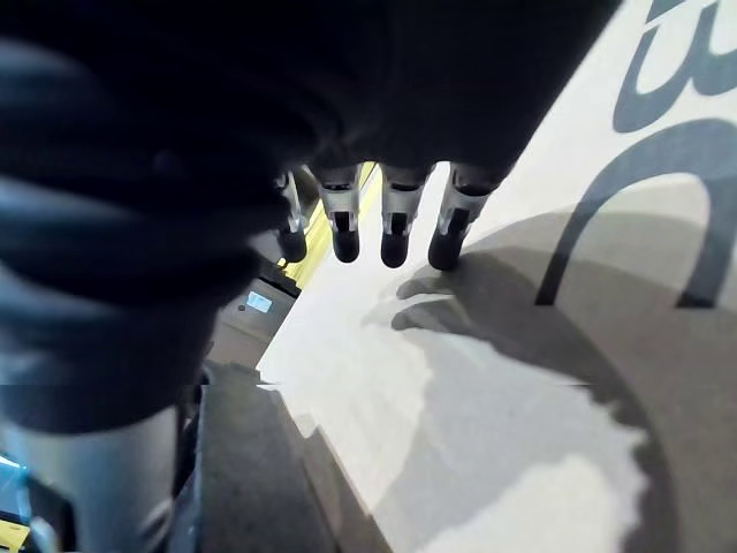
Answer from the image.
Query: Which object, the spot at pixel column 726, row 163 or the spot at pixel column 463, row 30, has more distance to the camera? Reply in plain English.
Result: The spot at pixel column 726, row 163, I'd say.
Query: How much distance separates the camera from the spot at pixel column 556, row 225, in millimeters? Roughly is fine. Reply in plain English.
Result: 130 millimeters.
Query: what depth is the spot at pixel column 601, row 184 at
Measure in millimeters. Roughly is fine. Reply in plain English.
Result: Around 123 millimeters.
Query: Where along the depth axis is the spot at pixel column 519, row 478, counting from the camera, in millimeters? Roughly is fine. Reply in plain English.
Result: About 93 millimeters from the camera.
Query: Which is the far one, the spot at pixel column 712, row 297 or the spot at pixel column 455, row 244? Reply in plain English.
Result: The spot at pixel column 455, row 244 sits farther back.
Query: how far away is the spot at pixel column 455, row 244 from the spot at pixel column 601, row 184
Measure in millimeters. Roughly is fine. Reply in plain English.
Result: My estimate is 53 millimeters.
